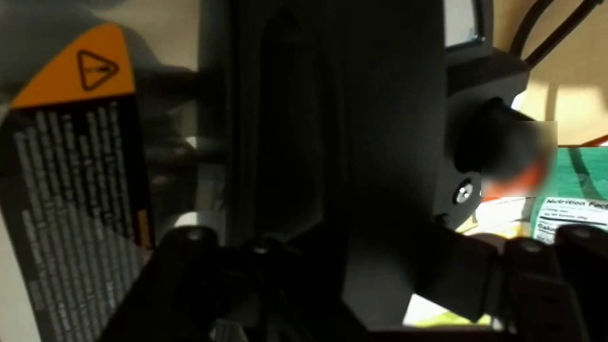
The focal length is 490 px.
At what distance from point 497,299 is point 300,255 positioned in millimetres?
46

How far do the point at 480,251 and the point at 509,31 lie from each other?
25.7cm

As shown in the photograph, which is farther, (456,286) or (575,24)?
(575,24)

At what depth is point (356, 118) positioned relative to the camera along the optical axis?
0.113m

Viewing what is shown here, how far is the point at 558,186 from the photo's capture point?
1.363ft

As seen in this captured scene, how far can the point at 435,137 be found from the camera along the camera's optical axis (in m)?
0.120

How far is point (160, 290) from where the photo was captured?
0.334ft

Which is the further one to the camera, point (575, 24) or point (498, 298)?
point (575, 24)

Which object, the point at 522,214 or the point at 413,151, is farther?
the point at 522,214

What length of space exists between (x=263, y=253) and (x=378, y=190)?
3.2 centimetres

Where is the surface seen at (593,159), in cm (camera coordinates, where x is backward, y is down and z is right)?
(-40.4, -0.9, 23.1)

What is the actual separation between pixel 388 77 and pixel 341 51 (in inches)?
0.50

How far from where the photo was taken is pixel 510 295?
100 mm

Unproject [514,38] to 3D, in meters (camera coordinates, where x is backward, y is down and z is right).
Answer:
(-0.340, -0.091, 0.142)

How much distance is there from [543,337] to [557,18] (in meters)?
0.313

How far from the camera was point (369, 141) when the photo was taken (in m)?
0.114

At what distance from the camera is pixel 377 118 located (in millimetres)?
114

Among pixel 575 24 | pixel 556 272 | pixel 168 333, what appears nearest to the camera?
pixel 168 333

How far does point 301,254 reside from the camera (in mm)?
122

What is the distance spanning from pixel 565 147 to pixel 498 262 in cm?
32.6

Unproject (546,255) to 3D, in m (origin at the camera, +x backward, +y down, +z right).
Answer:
(-0.123, 0.021, 0.059)

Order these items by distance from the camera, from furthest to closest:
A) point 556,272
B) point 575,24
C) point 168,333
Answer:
1. point 575,24
2. point 556,272
3. point 168,333

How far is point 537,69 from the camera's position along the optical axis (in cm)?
35.5
